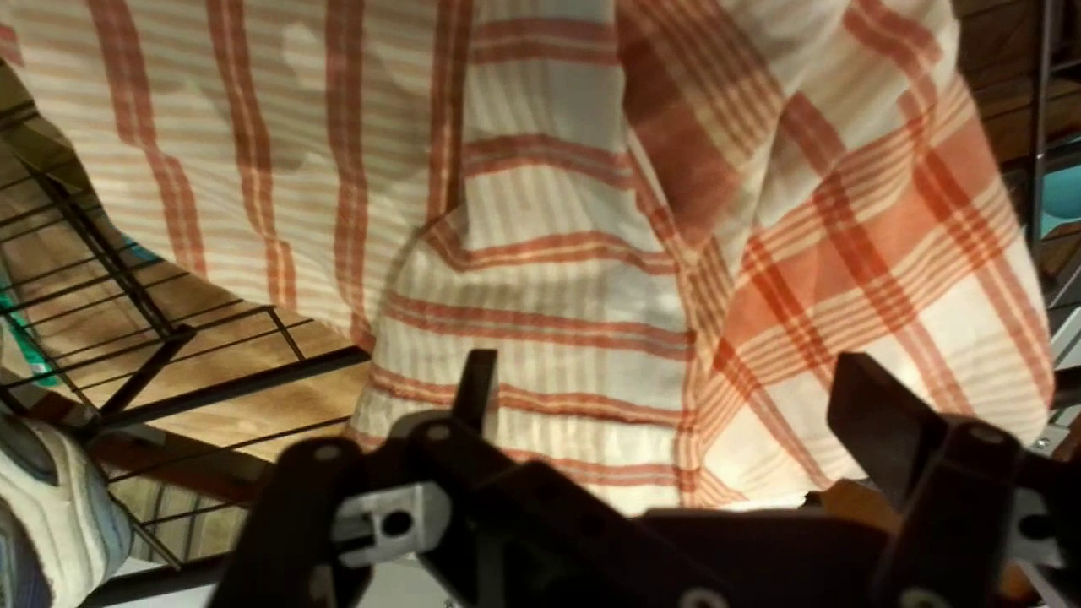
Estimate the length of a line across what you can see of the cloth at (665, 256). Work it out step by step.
True span ≈ 27.0 cm
Endpoints: (165, 256), (1027, 256)
Span in the image = 1027 - 165 = 862 px
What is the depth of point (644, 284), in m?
0.169
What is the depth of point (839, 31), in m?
0.160
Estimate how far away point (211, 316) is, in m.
0.594
